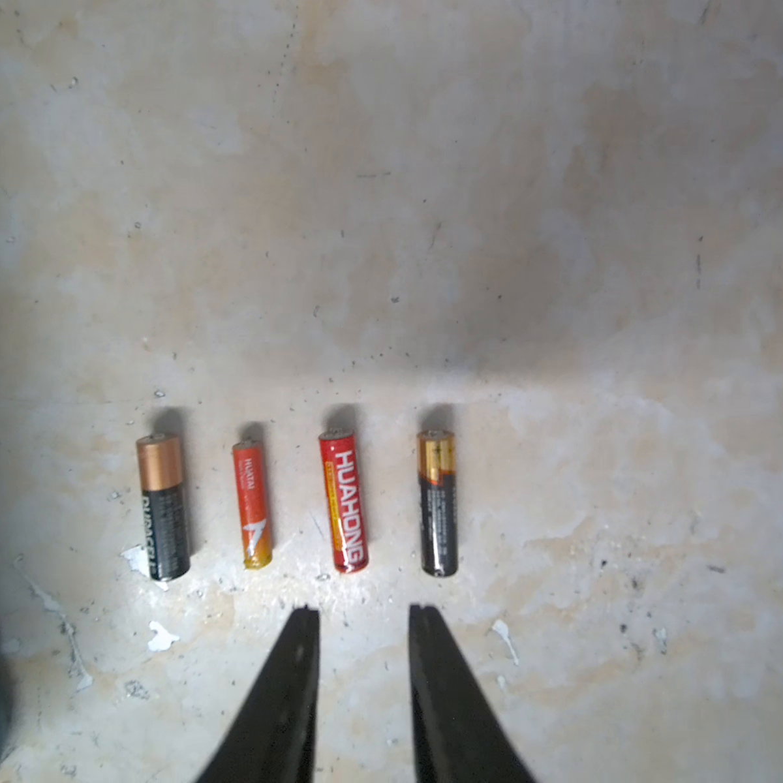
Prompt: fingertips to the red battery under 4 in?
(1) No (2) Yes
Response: 2

